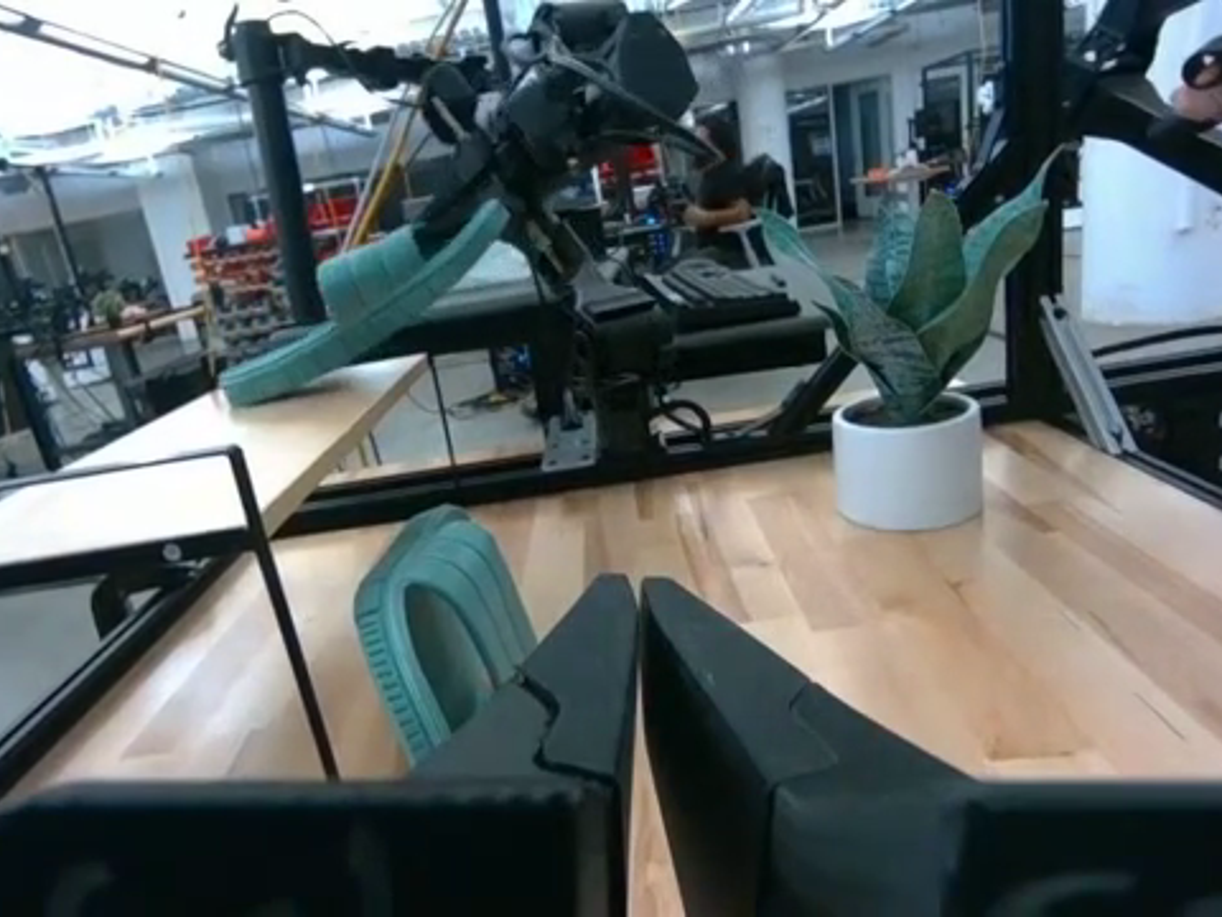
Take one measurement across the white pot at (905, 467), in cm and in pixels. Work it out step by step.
Actual span ≈ 8.9 cm
Edges: (837, 468), (981, 458)
Span in the image = √((981 − 837)² + (468 − 458)²) = 144 px
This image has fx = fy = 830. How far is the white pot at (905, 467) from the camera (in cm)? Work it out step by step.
Distance = focal length × actual span / span in the image = 830 × 8.9 / 144 = 51.3 cm
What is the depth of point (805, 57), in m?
3.575
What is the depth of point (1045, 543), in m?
0.486
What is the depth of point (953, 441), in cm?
52.1
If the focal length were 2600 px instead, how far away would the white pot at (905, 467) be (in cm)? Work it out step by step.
Distance = focal length × actual span / span in the image = 2600 × 8.9 / 144 = 160.7 cm
